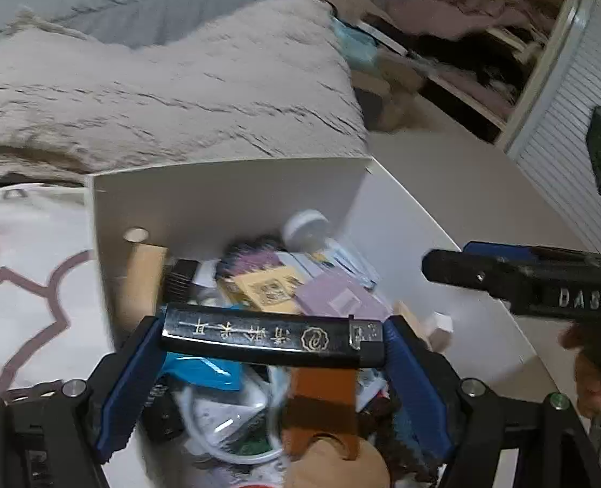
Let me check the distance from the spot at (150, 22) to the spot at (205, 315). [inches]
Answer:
About 26.9 in.
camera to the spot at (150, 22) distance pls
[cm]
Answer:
Depth: 51.7 cm.
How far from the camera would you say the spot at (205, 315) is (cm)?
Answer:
Somewhere near 11.1 cm.
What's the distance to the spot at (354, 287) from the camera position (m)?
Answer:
Around 0.284 m.
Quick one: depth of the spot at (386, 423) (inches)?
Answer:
Roughly 7.4 in.
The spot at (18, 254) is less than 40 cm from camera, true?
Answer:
yes
